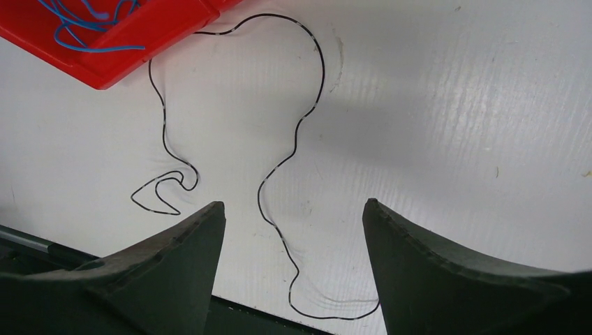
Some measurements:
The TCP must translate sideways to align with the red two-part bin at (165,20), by 3.3 in left.
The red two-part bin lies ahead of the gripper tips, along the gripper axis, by 4.6 in.
